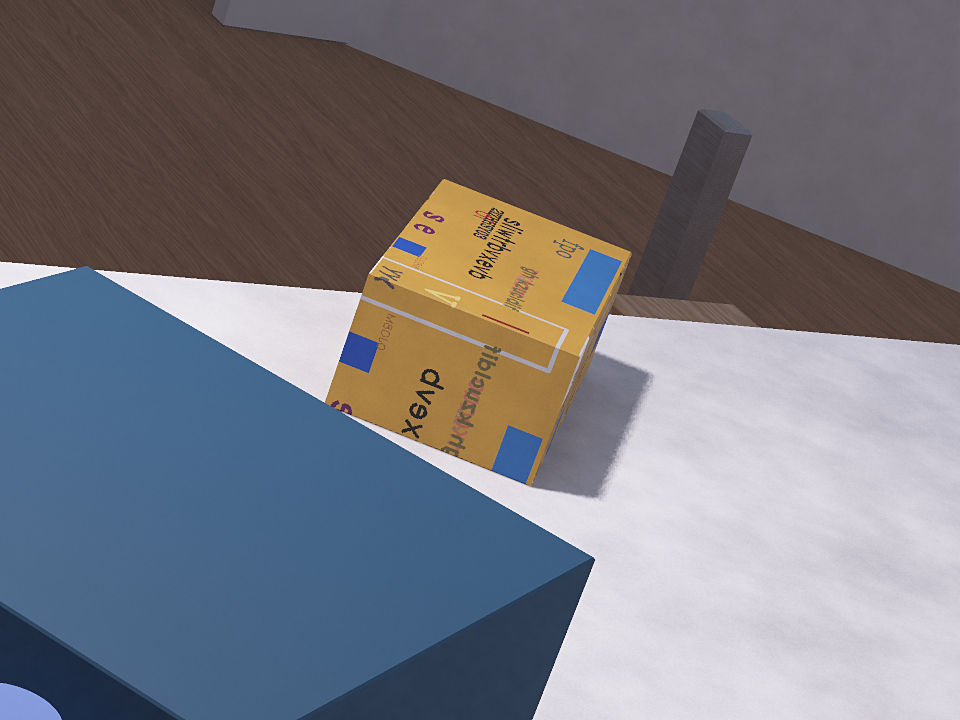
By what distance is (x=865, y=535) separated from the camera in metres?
1.272

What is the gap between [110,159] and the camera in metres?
3.565

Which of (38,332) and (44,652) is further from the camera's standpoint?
(38,332)

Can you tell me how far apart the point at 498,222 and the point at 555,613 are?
40.5cm

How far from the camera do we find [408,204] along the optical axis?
12.391 ft

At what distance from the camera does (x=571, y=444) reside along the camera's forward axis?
1256 mm

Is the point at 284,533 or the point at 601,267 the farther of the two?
the point at 601,267

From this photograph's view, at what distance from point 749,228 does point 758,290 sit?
25.7 cm

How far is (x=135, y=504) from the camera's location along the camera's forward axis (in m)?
0.850

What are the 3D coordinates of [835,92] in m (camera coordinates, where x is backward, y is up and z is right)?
(-4.172, 0.396, 0.526)

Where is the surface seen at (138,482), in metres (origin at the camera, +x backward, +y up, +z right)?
(-0.863, -0.037, -0.105)

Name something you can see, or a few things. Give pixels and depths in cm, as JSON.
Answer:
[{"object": "box", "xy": [478, 330], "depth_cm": 118.1}]

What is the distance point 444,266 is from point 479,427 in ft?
0.242

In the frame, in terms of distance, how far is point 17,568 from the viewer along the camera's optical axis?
792 millimetres

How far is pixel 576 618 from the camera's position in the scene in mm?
1104

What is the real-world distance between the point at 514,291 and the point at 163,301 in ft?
0.520

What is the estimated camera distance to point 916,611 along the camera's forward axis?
1.215 meters
